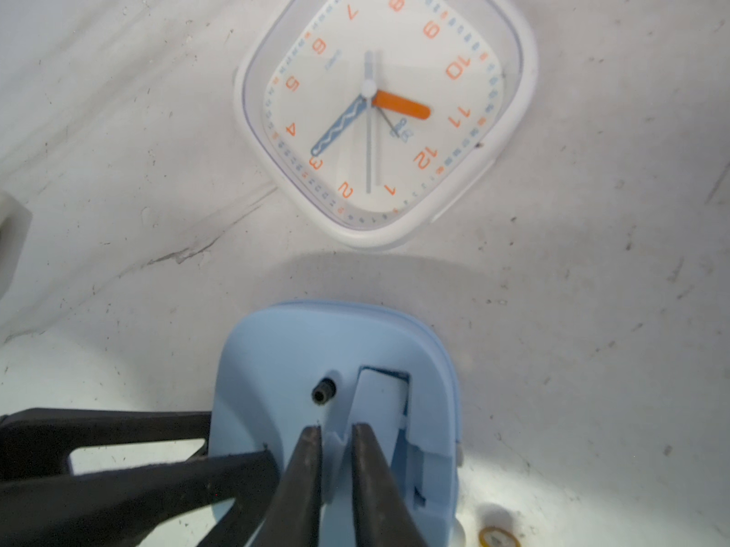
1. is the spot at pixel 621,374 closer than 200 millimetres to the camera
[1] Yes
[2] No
[1]
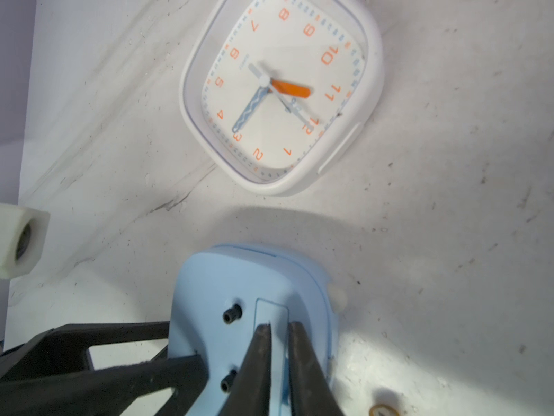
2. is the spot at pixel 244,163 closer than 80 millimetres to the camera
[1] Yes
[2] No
[2]
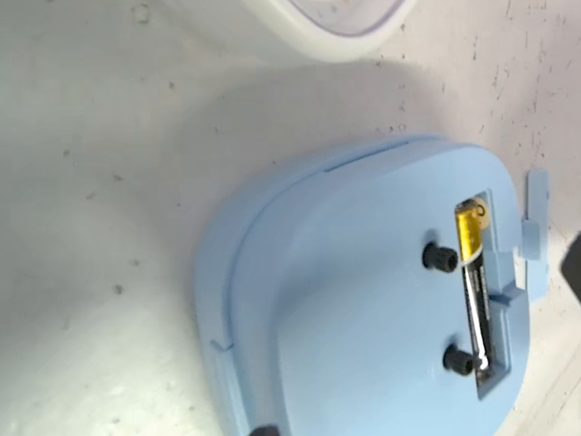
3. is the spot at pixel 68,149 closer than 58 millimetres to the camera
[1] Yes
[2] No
[2]
